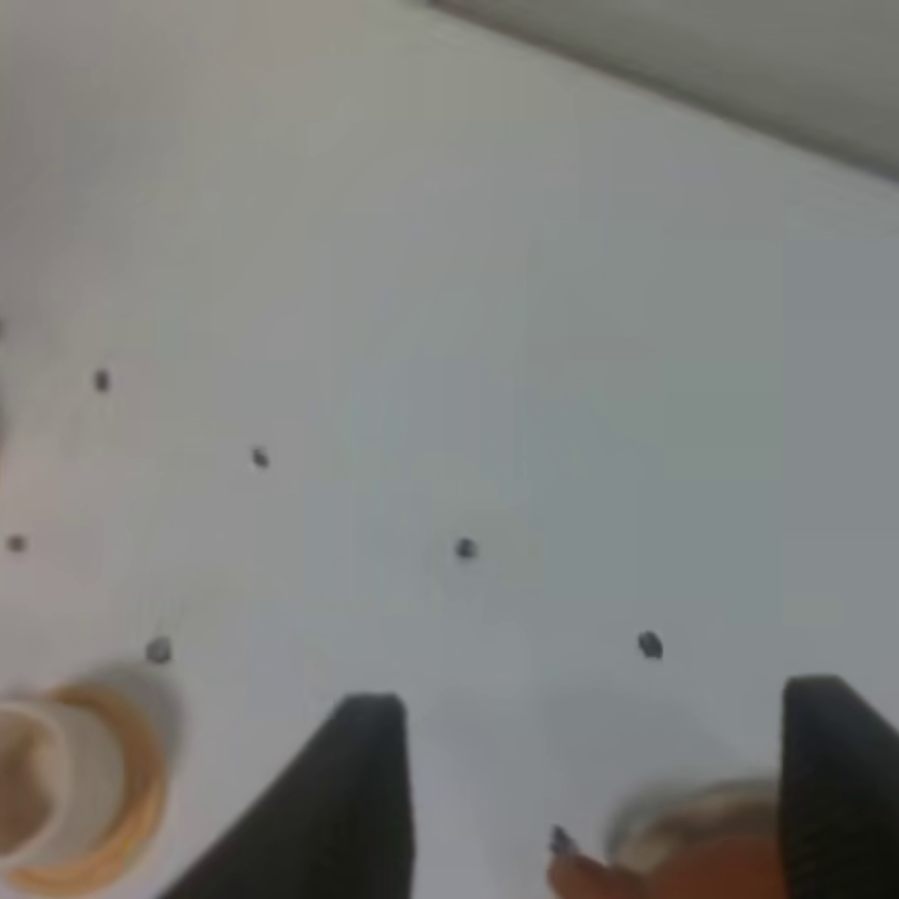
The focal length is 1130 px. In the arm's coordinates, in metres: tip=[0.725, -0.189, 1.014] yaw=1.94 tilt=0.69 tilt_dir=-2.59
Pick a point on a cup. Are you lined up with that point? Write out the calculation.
Cup: pixel (10, 785)
Where the gripper would land if it went straight down: (674, 775)
Error right in the image ≈ -0.243 m
Error up in the image ≈ -0.001 m
Image right, in the arm's axes = (cos(yaw), sin(yaw)) = (cos(1.94), sin(1.94)) = (-0.361, 0.933)
Image up, in the arm's axes = (-sin(yaw), cos(yaw)) = (-0.933, -0.361)
Move = error right * image right + error up * image up = -0.243 * (-0.361, 0.933) + (-0.001) * (-0.933, -0.361) = (0.089, -0.226) m
Target = tip + move = (0.725, -0.189) + (0.089, -0.226) = (0.814, -0.415) m
Length of the move = sqrt(0.089^2 + (-0.226)^2) = 0.243 m
Lined up (within 0.02 m)? 0.243 >= 0.02, so no
